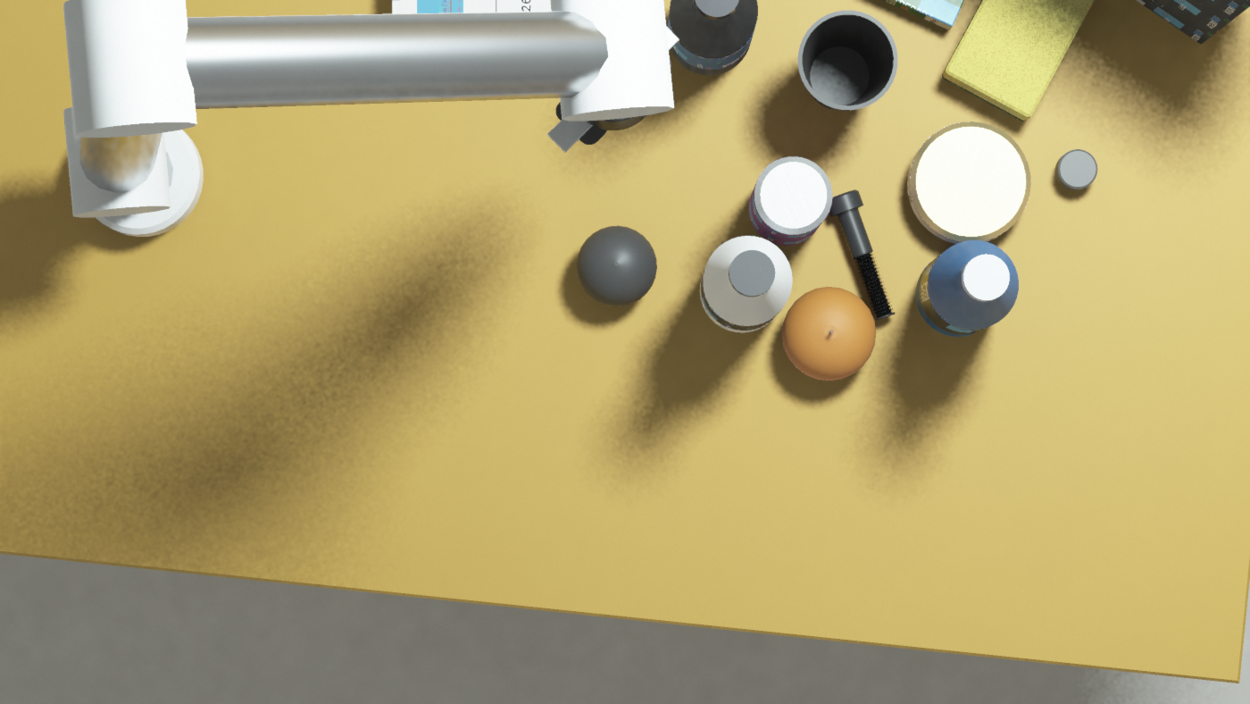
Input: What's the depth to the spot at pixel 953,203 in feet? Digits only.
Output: 9.5
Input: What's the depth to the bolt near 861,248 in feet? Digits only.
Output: 9.6
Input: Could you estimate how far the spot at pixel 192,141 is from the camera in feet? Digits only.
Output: 9.6
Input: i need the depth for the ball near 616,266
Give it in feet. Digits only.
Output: 9.4
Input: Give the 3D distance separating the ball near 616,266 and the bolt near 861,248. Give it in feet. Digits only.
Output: 0.6
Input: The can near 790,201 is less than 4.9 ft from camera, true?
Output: no
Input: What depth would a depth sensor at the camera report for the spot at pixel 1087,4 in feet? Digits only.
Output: 9.5
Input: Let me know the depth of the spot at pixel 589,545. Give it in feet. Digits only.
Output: 9.6
